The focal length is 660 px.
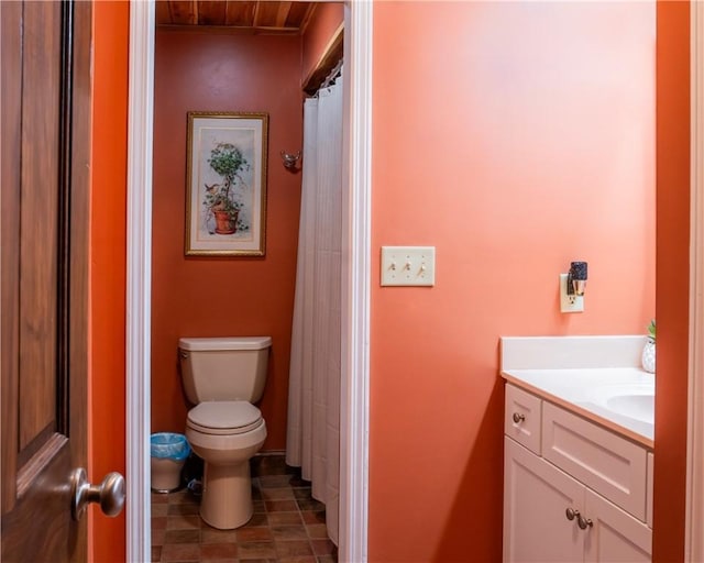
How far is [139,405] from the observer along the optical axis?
74.7 inches

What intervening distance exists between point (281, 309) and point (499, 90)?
189cm

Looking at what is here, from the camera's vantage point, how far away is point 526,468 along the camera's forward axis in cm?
192

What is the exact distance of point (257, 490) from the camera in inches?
131

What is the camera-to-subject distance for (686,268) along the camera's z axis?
3.33 feet

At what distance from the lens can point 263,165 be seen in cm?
352

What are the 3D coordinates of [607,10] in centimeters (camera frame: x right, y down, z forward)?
(83, -88, 214)

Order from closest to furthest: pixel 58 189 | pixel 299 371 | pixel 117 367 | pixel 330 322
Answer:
pixel 58 189
pixel 117 367
pixel 330 322
pixel 299 371

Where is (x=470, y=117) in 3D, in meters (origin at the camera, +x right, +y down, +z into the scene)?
(0.37, -0.52, 2.08)

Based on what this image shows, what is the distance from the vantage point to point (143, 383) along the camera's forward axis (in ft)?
6.24

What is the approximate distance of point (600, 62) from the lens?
2.15 metres

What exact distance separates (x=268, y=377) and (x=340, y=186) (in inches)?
50.0

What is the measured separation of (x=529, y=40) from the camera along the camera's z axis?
2.10 m

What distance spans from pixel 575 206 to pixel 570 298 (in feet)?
0.99

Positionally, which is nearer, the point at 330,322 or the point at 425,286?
the point at 425,286

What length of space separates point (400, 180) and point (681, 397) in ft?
3.86

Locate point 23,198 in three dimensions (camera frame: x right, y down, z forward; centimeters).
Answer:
(-31, -8, 63)

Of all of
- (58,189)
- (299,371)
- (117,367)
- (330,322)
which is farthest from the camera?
(299,371)

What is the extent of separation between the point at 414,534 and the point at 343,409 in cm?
45

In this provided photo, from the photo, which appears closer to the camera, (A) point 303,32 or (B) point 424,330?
(B) point 424,330

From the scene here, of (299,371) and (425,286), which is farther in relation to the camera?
(299,371)

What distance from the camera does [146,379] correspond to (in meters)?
1.91

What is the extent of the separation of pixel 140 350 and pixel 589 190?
1494 mm
